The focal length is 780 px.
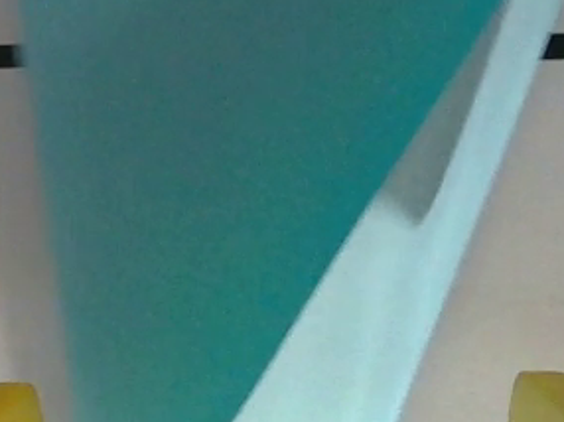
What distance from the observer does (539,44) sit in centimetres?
11.7

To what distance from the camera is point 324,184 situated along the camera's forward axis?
123 millimetres

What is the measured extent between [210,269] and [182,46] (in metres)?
0.037

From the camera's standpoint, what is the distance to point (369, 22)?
0.386ft

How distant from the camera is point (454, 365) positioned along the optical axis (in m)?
0.128

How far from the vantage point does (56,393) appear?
139mm

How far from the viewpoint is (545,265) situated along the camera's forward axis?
0.123 metres

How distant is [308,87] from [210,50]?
1.7 cm

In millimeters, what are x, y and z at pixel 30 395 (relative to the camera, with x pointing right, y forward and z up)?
(-30, 92, -21)

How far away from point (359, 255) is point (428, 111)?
25mm

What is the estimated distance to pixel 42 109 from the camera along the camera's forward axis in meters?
0.130

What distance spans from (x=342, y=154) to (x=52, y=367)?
64mm

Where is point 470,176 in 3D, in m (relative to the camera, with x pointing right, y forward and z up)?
(0.029, 0.121, 0.005)

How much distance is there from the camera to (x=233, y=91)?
124 mm

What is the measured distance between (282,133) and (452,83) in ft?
0.089

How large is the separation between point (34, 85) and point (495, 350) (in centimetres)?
8.7

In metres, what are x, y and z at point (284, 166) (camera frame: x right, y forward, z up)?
(0.000, 0.124, 0.007)

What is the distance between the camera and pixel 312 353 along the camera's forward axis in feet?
0.415
